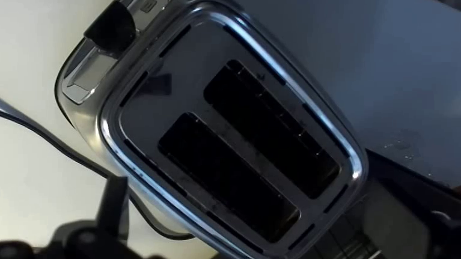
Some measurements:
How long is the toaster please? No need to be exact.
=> ~0.25 meters
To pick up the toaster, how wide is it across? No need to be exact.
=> ~0.15 meters
